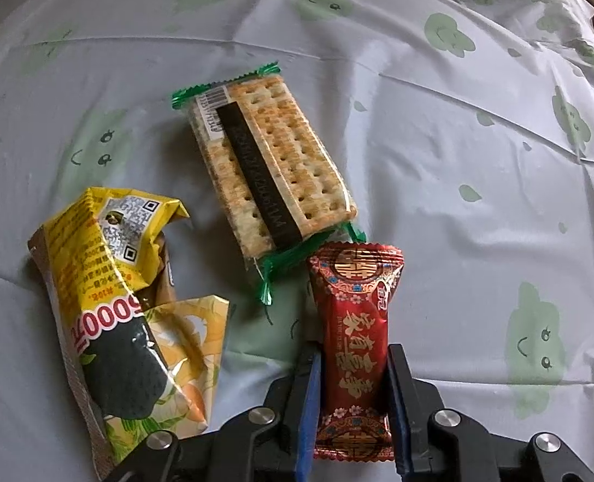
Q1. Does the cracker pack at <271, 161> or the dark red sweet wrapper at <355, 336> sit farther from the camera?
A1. The cracker pack is further away.

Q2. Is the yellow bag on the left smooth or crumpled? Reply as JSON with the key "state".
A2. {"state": "crumpled"}

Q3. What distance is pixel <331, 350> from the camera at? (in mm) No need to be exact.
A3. Roughly 107 mm.

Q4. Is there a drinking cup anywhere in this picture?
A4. No, no cup is visible

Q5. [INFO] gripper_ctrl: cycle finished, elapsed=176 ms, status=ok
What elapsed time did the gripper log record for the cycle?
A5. 176 ms

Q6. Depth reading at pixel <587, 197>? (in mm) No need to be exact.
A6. Roughly 168 mm from the viewpoint.

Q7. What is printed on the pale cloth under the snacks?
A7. Green shapes, some with smiley faces

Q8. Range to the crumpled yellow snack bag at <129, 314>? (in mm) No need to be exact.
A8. Its depth is about 95 mm.

